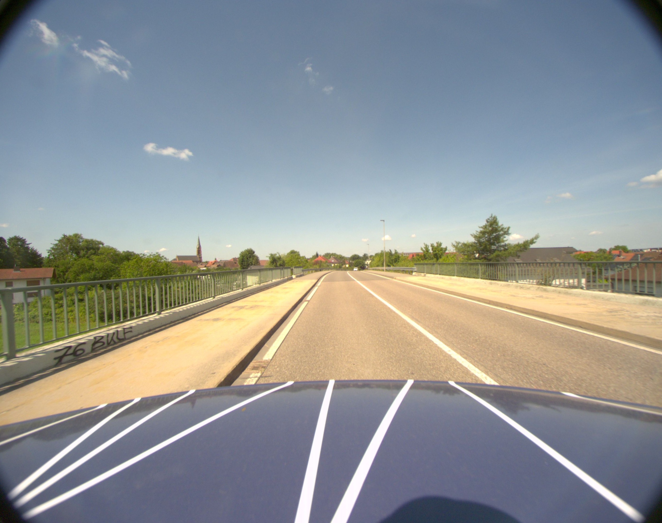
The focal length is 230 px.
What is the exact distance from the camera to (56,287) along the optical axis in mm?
71222

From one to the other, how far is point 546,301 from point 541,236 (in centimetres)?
1260

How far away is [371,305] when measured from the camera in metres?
8.71

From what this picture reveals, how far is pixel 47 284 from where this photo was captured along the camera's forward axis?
57.7m

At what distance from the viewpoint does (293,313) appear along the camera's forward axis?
7.77 metres

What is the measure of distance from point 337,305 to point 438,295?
16.3ft

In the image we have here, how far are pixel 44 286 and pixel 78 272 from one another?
744 inches

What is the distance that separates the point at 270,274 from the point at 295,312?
736cm

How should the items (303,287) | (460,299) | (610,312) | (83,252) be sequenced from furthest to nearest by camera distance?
(83,252) > (303,287) > (460,299) > (610,312)

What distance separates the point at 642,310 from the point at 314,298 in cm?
1009

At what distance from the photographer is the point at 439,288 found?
461 inches

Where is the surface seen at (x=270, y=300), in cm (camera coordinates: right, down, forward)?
(-261, 153, 989)

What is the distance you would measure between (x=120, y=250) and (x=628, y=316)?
108313 mm

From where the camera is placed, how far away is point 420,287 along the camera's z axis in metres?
13.8

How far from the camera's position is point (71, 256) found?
72128 millimetres

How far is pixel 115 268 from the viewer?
256ft

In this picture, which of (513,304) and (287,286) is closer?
(513,304)

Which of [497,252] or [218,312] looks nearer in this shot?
[218,312]

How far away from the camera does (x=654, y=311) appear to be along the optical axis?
5524mm

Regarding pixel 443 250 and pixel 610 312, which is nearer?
pixel 610 312

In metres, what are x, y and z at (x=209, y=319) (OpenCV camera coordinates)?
(-3.43, 1.55, 6.49)

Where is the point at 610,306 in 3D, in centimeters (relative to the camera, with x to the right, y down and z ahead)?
(763, 115, 638)

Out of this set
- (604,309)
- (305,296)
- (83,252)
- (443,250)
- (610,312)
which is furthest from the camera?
(83,252)
